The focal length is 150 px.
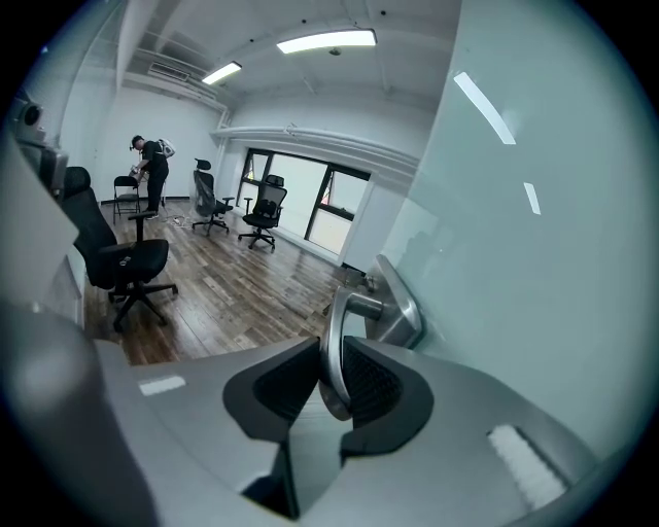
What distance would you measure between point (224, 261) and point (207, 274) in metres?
0.305

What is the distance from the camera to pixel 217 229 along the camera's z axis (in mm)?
2180

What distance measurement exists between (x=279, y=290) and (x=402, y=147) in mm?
2391

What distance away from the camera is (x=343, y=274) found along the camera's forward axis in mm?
2406

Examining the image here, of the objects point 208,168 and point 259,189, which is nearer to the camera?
point 208,168

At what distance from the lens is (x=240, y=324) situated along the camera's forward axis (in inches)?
41.20

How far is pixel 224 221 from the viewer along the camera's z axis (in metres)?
2.512

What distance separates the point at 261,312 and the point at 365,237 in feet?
5.800

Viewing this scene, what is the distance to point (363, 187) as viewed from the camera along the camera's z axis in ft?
7.621

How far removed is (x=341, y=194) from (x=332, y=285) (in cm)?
154.6

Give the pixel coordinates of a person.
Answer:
(152, 170)

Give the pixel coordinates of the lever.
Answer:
[333, 354]

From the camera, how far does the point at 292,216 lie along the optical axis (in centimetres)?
290.3

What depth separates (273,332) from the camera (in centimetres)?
110.1

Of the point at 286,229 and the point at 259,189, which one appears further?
the point at 286,229

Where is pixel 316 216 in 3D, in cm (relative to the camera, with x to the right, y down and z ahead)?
(-30.0, -79.7, 274.6)

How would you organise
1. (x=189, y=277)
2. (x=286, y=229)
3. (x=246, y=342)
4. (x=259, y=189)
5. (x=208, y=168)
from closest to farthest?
(x=246, y=342)
(x=189, y=277)
(x=208, y=168)
(x=259, y=189)
(x=286, y=229)

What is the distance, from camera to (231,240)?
6.781 ft

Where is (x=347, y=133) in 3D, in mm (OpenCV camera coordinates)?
(215, -1909, 1939)
